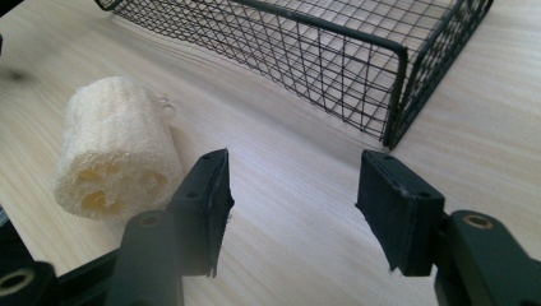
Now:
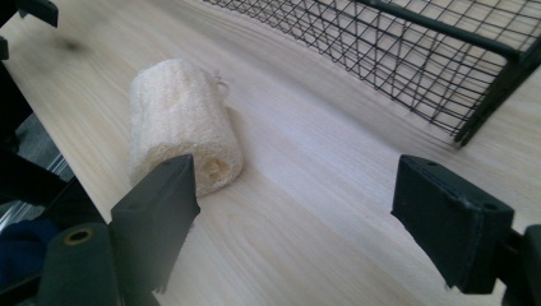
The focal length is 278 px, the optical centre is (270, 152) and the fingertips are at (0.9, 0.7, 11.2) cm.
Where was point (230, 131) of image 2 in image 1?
[169, 145]
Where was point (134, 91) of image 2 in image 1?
[70, 106]
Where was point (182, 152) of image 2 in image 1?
[113, 161]
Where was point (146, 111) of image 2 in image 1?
[78, 123]
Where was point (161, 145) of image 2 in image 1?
[88, 153]
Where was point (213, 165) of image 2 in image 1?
[151, 178]
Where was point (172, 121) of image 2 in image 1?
[104, 131]
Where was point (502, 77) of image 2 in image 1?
[401, 75]
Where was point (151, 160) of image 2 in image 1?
[77, 170]
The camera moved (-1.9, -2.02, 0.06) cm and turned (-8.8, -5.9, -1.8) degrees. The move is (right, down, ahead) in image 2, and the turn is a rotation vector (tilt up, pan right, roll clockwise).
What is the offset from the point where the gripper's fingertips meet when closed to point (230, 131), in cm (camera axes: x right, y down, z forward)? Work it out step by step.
Match in image 1: (169, 145)
Lens distortion: small
With the camera's turn undone = (169, 145) rotated by (8.8, 5.9, 1.8) degrees = (200, 100)
Parallax in y = 100 - 131 = -31 px
Pixels from centre = 100 - 152 = -52 px
Depth = (focal length * move down - pixels from centre * move ahead) / parallax = (278 * (-2.02) - (-52) * 0.06) / (-31) = (-561.56 - (-3.12)) / (-31) = -558.44 / (-31) = 18.0 cm
Right of the camera = (x - centre x) * depth / focal length = (230 - 270) * 18.0 / 278 = -2.6 cm
Down from the camera = (y - centre y) * depth / focal length = (131 - 152) * 18.0 / 278 = -1.4 cm
From the fingertips = (right, down, depth) - fingertips = (-2.6, -1.4, 18.0) - (0.9, 0.7, 11.2) = (-3.5, -2.1, 6.8) cm
Between the fingers? no
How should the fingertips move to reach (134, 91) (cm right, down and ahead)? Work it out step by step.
Match in image 1: (70, 106)
Lens distortion: small
With the camera's turn undone = (70, 106) rotated by (8.8, 5.9, 1.8) degrees = (106, 59)
Parallax in y = 59 - 91 = -32 px
Pixels from centre = 59 - 152 = -93 px
Depth = (focal length * move down - pixels from centre * move ahead) / parallax = (278 * (-2.02) - (-93) * 0.06) / (-32) = (-561.56 - (-5.58)) / (-32) = -555.98 / (-32) = 17.4 cm
Right of the camera = (x - centre x) * depth / focal length = (134 - 270) * 17.4 / 278 = -8.5 cm
Down from the camera = (y - centre y) * depth / focal length = (91 - 152) * 17.4 / 278 = -3.8 cm
From the fingertips = (right, down, depth) - fingertips = (-8.5, -3.8, 17.4) - (0.9, 0.7, 11.2) = (-9.4, -4.5, 6.2) cm
Between the fingers? no
